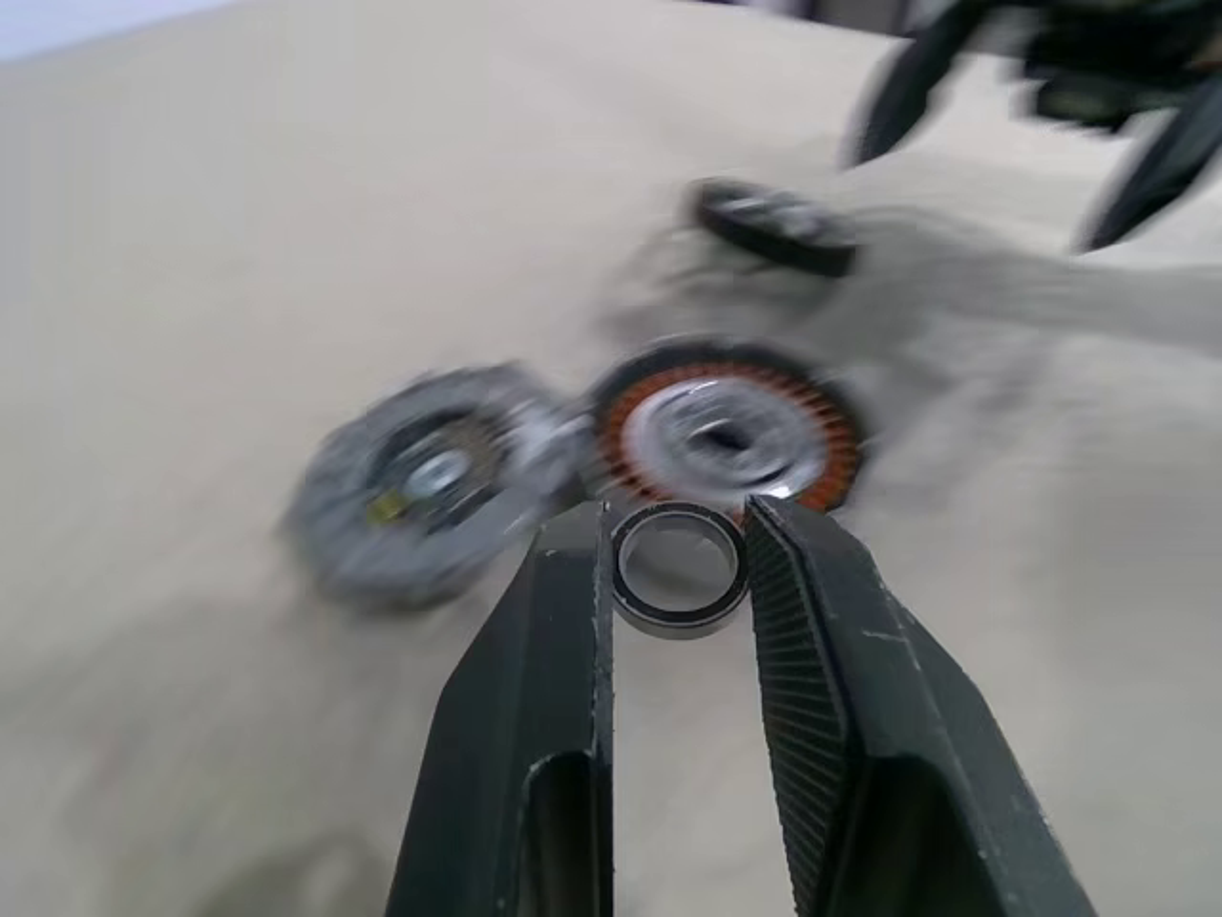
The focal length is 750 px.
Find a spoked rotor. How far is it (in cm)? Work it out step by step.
Pixel: (772, 222)
Edges: (691, 198), (856, 253)
Apparent span = √((856 - 691)² + (253 - 198)²) = 174 px
True span ≈ 7.5 cm
Distance from the camera = focal length × true span / apparent span = 750 × 7.5 / 174 = 32.3 cm
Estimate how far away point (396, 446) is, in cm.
24.1
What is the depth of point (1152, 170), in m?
0.210
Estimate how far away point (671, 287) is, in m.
0.333
